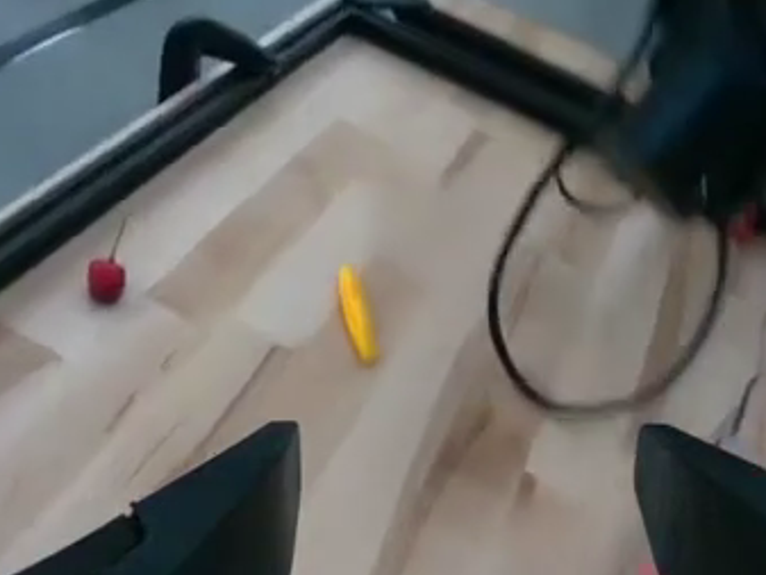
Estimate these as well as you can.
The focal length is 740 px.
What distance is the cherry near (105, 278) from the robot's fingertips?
~12 in
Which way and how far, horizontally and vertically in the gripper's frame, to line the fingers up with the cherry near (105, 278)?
6 in to the left, 2 in down
